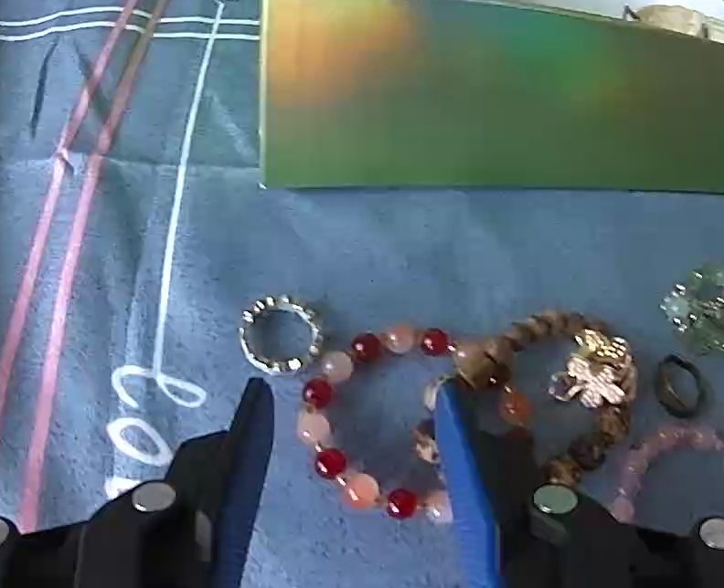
Compute the depth of the spot at pixel x=411, y=525 in camera coordinates. [cm] Round it.
=> About 13 centimeters.
In this picture, how far from the camera is the spot at pixel x=500, y=78? [cm] Round it.
=> Maybe 15 centimeters.
Check the photo: how much farther is the spot at pixel x=307, y=182 than the spot at pixel x=163, y=392? [cm] Round it.
=> It's 4 centimeters farther away.
depth of the spot at pixel x=346, y=345
[cm] Round it.
=> About 15 centimeters.
What's the camera's distance to the spot at pixel x=651, y=354? [cm] Round it.
=> The camera is 17 centimeters from the spot at pixel x=651, y=354.
